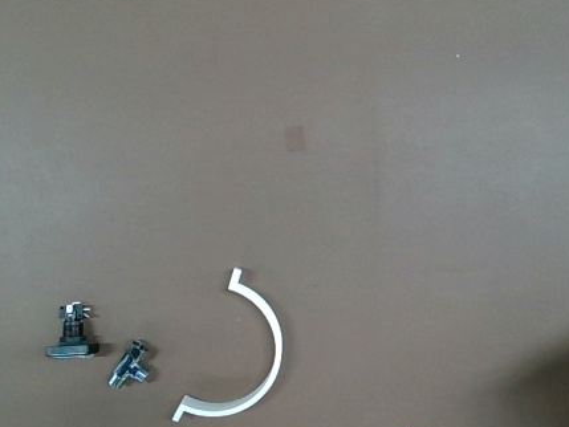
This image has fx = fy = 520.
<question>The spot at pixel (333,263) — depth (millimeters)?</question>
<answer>Approximately 606 millimeters.</answer>
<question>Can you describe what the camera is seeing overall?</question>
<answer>The view shows a plain brownish surface that is mostly empty. Near the bottom left there are a dark item with a flat base, a small shiny metal fitting and a curved strip. A dark shadowy patch sits in the bottom right corner.</answer>
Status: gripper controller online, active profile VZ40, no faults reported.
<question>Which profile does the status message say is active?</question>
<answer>The active profile is VZ40.</answer>
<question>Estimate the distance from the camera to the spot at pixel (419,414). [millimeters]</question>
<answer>Estimated at 601 millimeters.</answer>
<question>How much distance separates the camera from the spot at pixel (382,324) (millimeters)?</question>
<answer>Depth: 604 millimeters.</answer>
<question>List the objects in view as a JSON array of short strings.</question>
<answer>["white curved strip", "small shiny metal fitting", "dark item with a flat base"]</answer>
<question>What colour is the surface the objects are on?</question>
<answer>The surface is a greyish brown.</answer>
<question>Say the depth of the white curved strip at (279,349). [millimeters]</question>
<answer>The camera is 593 millimeters from the white curved strip at (279,349).</answer>
